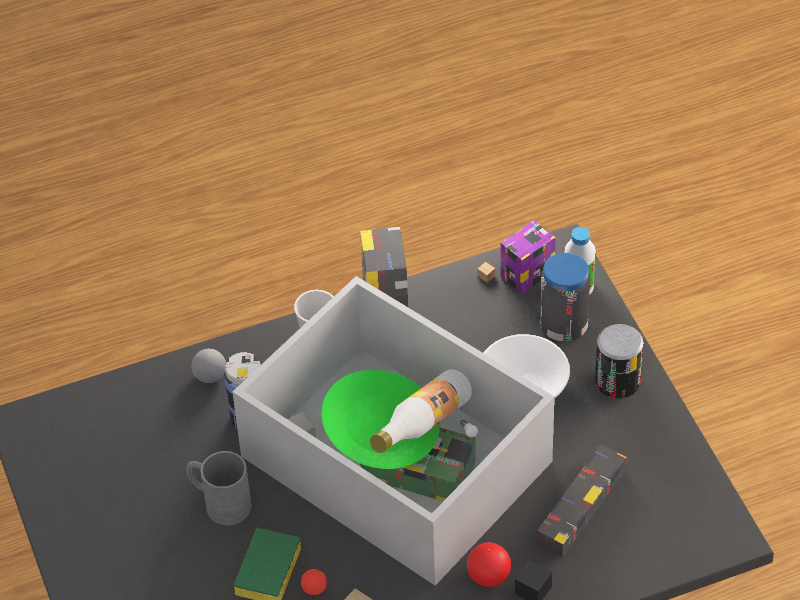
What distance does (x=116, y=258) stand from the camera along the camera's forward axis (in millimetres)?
5033

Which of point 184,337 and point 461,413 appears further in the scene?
point 184,337

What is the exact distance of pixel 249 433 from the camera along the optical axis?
373.6 cm

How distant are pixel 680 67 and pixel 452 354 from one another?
70.74 inches

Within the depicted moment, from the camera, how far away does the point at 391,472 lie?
12.245 ft

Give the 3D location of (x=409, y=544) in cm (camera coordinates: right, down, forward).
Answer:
(1.4, 37.3, 361.0)

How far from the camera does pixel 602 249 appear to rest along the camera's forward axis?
5009 mm

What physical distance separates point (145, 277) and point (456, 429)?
1.350 metres

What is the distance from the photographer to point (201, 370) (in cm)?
387.2

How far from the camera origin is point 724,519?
3.705 meters

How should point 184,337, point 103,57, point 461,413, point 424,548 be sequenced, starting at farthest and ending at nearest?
1. point 103,57
2. point 184,337
3. point 461,413
4. point 424,548

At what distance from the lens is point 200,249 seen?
16.544 feet

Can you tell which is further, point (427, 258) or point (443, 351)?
point (427, 258)

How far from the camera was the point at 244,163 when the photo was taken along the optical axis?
5201 mm

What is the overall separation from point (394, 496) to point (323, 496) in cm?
19.5

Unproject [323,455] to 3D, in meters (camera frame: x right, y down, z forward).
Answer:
(-0.117, 0.237, 3.612)

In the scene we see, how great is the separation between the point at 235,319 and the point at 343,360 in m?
1.035
